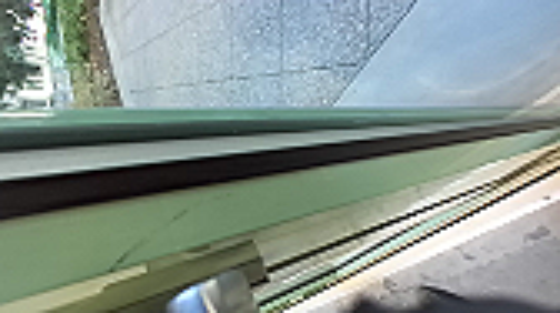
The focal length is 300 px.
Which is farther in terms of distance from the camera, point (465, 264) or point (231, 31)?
point (231, 31)

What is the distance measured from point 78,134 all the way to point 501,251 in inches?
42.63

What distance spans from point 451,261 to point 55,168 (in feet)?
3.778

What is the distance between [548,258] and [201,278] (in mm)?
1004

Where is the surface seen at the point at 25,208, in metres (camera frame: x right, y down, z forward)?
(-0.092, 0.019, 0.109)

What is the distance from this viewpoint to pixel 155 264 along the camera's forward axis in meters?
0.153

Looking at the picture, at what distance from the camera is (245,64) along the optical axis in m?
1.513

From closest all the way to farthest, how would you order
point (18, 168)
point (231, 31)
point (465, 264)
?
point (18, 168)
point (465, 264)
point (231, 31)

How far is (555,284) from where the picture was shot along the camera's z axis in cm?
78.7

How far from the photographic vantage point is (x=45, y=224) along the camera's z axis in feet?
0.378

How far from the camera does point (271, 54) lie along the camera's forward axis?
4.555 ft

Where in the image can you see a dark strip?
(208, 171)

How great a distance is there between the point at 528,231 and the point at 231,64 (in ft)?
4.551

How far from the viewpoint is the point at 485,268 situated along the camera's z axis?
0.916m

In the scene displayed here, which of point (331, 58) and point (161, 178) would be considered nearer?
point (161, 178)

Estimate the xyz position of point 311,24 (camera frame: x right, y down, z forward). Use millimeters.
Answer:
(130, -525, 1199)

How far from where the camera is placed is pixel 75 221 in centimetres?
12.3

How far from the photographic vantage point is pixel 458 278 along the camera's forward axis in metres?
0.984
